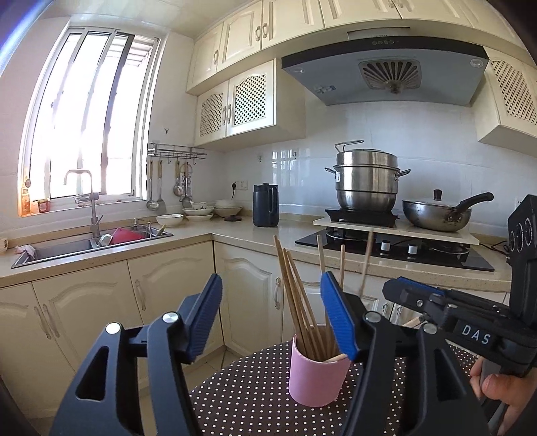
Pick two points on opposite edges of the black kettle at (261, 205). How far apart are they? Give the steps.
True span: about 13.6 cm
Endpoints: (253, 205), (278, 205)
Apparent span = 278 - 253 = 25 px
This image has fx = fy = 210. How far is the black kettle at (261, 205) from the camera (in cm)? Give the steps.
Depth = focal length * true span / apparent span = 210 * 13.6 / 25 = 114.2 cm
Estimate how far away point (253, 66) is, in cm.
98.9
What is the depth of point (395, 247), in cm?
63.4
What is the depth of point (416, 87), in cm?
65.7
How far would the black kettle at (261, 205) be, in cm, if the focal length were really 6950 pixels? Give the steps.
Depth = focal length * true span / apparent span = 6950 * 13.6 / 25 = 3780.8 cm
